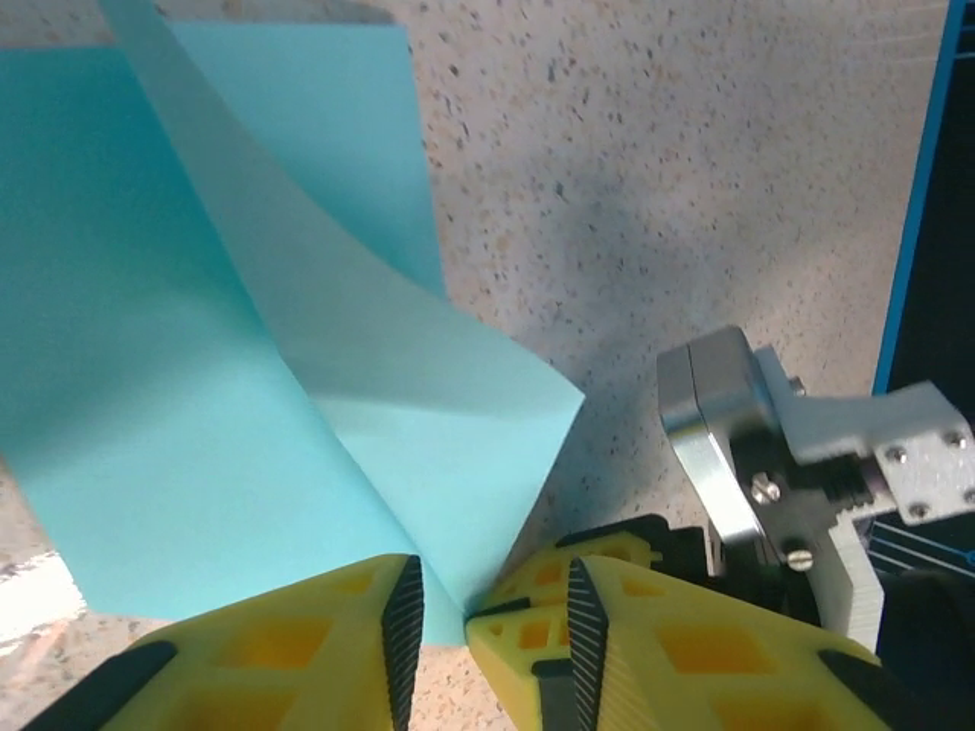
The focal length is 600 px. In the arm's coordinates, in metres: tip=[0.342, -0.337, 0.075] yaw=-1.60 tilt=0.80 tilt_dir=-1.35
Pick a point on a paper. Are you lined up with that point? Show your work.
Paper: at (227, 381)
Going straight down, the gripper lands at: (300, 455)
Offset right in the picture ≈ -0.014 m
Offset up in the picture ≈ 0.022 m
Picture right, in the arm's axes = (cos(yaw), sin(yaw)) = (cos(-1.60), sin(-1.60)) = (-0.029, -1.000)
Picture up, in the arm's axes = (-sin(yaw), cos(yaw)) = (1.000, -0.029)
Move = offset right × picture right + offset up × picture up = -0.014 × (-0.029, -1.000) + 0.022 × (1.000, -0.029) = (0.022, 0.013) m
Target = tip + move = (0.342, -0.337) + (0.022, 0.013) = (0.364, -0.324) m
Distance to move = √(0.022² + 0.013²) = 0.026 m
Lined up (within 0.02 m)? 0.026 ≥ 0.02, so no
